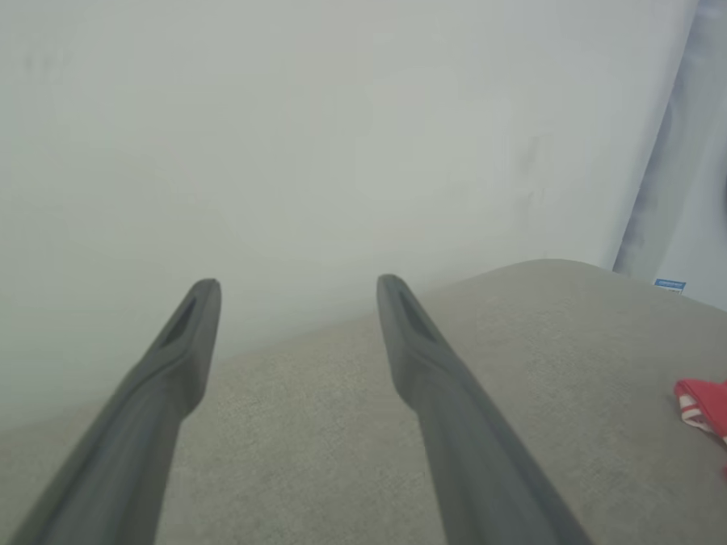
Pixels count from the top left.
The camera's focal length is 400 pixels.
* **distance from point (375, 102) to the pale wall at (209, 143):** 22 cm.
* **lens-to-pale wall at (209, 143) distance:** 41 cm.
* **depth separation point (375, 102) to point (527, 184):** 25 cm.
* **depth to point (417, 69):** 54 cm.
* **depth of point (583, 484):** 25 cm.
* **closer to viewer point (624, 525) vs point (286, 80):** Point (624, 525).
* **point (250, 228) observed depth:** 47 cm.
